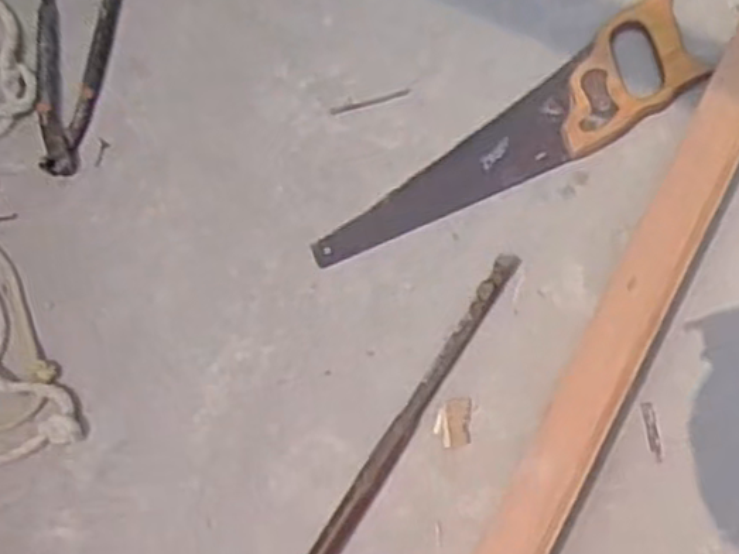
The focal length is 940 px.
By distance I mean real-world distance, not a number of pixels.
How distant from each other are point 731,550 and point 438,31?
0.545m

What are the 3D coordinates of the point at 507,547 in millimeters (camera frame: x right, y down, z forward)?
(106, 207, 701)

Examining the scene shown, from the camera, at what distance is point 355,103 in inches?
35.61

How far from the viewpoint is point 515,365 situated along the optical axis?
2.758ft

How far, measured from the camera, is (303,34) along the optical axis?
36.43 inches

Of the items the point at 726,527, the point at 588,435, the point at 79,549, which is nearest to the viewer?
the point at 588,435

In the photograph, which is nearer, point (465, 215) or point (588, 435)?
point (588, 435)

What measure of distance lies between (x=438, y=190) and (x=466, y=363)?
0.166 meters

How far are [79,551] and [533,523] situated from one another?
432 millimetres

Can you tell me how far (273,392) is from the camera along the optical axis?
870 mm

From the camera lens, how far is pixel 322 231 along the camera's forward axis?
88.7 centimetres

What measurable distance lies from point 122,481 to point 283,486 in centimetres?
15.0

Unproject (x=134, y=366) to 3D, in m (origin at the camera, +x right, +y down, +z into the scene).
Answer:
(-0.216, 0.084, 0.887)

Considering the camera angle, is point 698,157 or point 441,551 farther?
point 441,551

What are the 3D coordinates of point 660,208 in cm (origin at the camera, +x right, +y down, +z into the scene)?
(23.3, -5.5, 73.6)

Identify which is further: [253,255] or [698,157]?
[253,255]

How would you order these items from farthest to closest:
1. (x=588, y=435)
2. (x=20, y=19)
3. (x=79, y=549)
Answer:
(x=20, y=19) > (x=79, y=549) > (x=588, y=435)

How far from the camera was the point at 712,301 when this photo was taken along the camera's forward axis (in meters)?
0.817

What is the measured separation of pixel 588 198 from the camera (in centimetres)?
85.8

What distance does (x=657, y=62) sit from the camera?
2.795 feet

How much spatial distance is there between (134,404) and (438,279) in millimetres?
304

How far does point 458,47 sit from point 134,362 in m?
0.423

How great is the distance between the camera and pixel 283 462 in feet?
2.824
